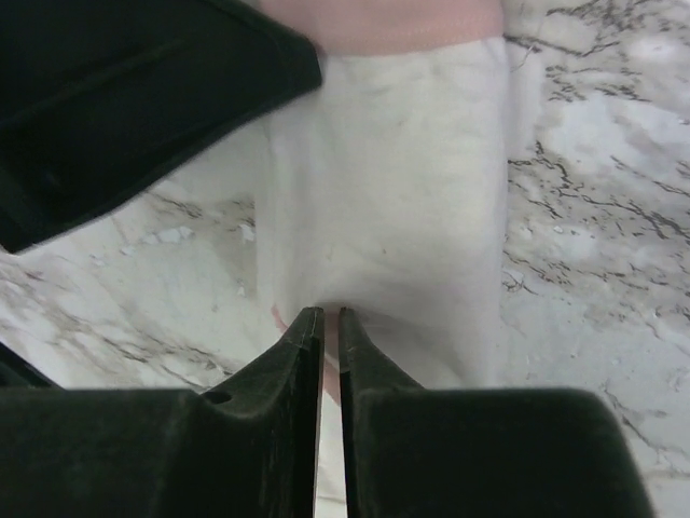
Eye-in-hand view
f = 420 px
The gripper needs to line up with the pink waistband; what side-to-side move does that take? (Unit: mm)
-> 10 millimeters to the right
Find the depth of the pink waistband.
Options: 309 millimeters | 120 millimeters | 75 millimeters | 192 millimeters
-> 120 millimeters
